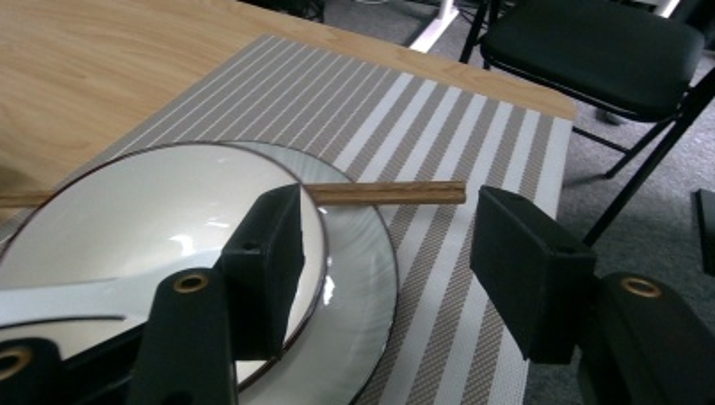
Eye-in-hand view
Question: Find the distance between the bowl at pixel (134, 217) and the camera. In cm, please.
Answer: ~16.7 centimeters

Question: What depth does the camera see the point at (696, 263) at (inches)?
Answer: ~37.8 inches

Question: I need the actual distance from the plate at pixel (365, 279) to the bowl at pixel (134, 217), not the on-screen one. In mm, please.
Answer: ~112 millimeters

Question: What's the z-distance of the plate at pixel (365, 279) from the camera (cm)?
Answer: ~19.8 centimeters

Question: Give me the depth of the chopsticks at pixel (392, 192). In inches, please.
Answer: ~8.2 inches

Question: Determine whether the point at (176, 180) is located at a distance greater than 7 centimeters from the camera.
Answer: yes

